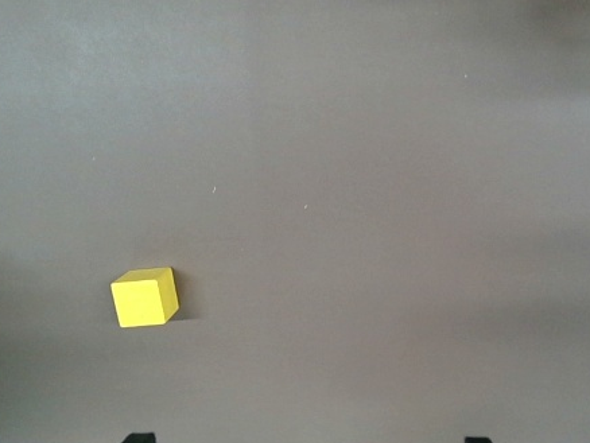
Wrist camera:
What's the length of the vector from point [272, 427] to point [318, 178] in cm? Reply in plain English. Taking depth into account, point [272, 427] and point [318, 178] are 30.7 cm apart.
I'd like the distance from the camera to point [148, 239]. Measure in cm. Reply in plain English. The distance from the camera to point [148, 239] comes out to 59.3 cm.
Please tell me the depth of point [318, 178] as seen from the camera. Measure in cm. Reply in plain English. From where the picture was taken, point [318, 178] is about 55.7 cm away.
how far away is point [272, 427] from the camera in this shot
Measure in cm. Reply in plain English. Point [272, 427] is at a depth of 62.2 cm.
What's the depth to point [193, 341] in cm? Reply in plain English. The camera sees point [193, 341] at a depth of 61.1 cm.
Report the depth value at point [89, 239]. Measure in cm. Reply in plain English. The z-distance from the camera to point [89, 239] is 60.1 cm.
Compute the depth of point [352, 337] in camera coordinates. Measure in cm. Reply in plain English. The estimated depth of point [352, 337] from the camera is 58.7 cm.
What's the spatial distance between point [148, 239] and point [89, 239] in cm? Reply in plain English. Point [89, 239] lies at a distance from point [148, 239] of about 6.7 cm.
